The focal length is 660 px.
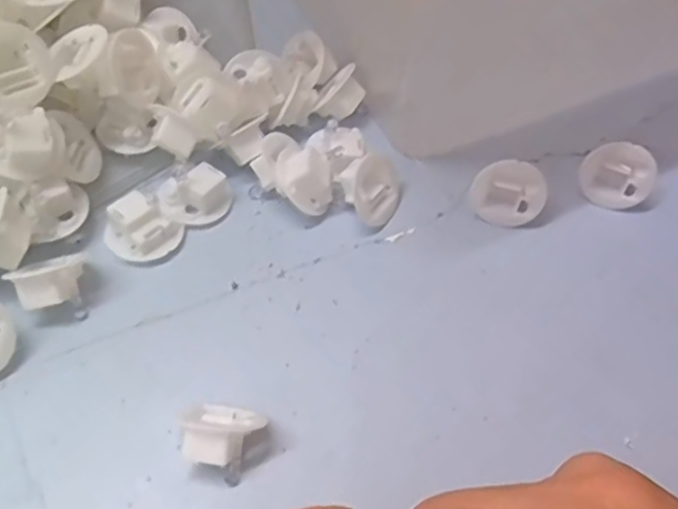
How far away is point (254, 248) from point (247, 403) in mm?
71

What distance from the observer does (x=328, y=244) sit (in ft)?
0.97

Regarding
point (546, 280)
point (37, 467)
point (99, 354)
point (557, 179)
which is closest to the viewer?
point (37, 467)

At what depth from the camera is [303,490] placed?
0.23m

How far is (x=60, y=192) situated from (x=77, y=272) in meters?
0.03

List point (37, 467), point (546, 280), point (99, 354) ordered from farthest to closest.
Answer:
point (546, 280) > point (99, 354) > point (37, 467)

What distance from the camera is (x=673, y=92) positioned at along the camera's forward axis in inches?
13.99

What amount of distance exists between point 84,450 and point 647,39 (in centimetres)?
34.5

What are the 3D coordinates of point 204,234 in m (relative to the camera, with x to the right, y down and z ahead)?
(-0.059, -0.009, 0.290)

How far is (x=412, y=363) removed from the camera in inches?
10.49

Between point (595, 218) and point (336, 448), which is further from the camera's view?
point (595, 218)

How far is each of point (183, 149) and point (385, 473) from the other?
0.16 meters

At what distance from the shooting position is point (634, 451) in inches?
9.93

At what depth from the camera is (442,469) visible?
24.4cm

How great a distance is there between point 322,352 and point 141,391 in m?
0.07

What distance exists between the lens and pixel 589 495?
0.500 feet

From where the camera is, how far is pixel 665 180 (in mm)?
338

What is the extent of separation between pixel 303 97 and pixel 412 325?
0.12 metres

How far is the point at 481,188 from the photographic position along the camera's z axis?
11.82 inches

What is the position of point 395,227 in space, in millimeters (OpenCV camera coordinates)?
(26, -13, 305)

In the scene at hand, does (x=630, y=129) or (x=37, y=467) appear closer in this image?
(x=37, y=467)

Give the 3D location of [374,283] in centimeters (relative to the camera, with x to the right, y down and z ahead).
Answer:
(1.5, 1.3, 28.6)
